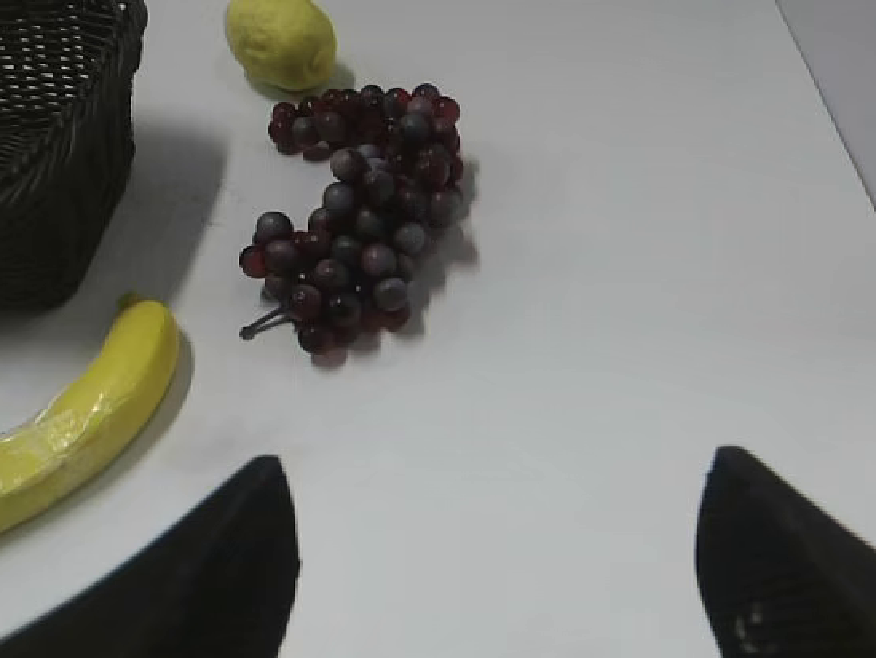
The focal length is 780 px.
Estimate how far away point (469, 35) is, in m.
0.553
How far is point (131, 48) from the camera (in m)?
0.393
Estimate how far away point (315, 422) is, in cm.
37.2
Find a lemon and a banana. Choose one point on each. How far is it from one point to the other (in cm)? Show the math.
Lemon: at (281, 40), depth ~ 46.8 cm
Banana: at (69, 443), depth ~ 33.3 cm
Gap in the image plane ~ 22.9 cm
Depth gap = 46.8 - 33.3 = 13.5 cm
Straight-line distance = sqrt(gap in the image plane**2 + depth gap**2) = sqrt(22.9**2 + 13.5**2) = 26.6 cm
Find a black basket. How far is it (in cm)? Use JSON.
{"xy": [69, 55], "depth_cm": 45.3}
